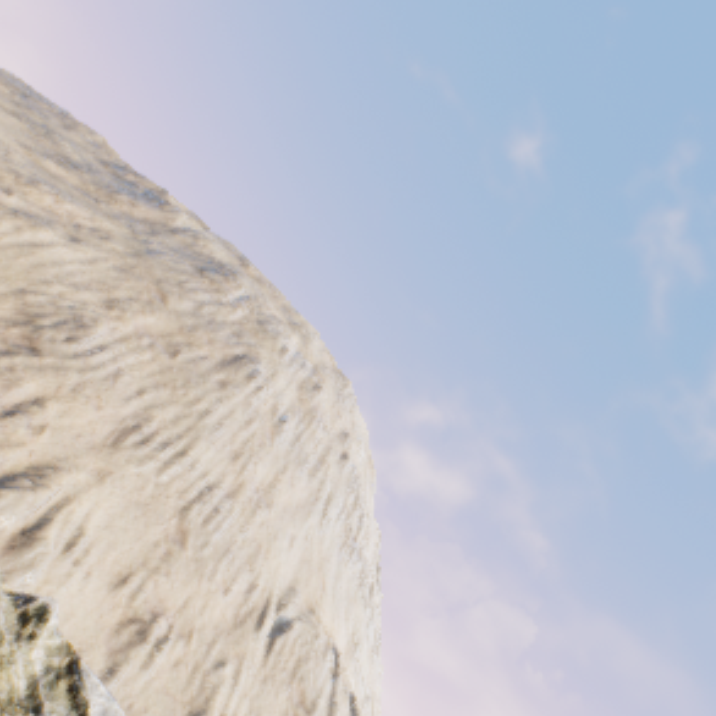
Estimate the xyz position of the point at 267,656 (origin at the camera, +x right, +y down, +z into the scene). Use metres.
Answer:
(-5.42, 18.53, 48.35)

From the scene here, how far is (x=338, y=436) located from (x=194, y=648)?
3883cm

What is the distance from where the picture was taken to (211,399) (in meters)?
57.7

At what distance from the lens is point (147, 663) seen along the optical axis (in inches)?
1495

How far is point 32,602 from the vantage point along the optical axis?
664 inches

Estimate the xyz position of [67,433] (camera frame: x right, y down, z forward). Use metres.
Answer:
(-14.15, 4.13, 42.57)

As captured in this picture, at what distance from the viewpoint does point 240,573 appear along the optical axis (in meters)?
50.8

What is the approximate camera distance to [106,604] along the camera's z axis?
3811cm

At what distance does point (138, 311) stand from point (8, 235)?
30.9 feet

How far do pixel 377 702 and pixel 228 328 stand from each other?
3833cm

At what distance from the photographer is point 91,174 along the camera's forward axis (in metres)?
74.8

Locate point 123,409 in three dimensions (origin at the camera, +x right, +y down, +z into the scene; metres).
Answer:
(-13.05, 3.31, 48.38)

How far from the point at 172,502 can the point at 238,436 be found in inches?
449

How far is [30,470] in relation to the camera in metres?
38.2

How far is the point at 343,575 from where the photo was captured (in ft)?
232

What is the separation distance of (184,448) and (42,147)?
3279 centimetres

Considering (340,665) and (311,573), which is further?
(311,573)

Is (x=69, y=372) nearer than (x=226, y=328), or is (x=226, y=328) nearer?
(x=69, y=372)

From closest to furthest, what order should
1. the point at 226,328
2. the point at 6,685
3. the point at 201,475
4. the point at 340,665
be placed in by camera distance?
the point at 6,685 < the point at 201,475 < the point at 340,665 < the point at 226,328

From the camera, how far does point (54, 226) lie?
56.2m

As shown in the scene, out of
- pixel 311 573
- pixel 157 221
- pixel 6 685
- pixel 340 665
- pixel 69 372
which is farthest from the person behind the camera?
pixel 157 221

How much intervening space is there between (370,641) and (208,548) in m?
32.5

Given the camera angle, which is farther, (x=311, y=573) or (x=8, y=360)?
(x=311, y=573)
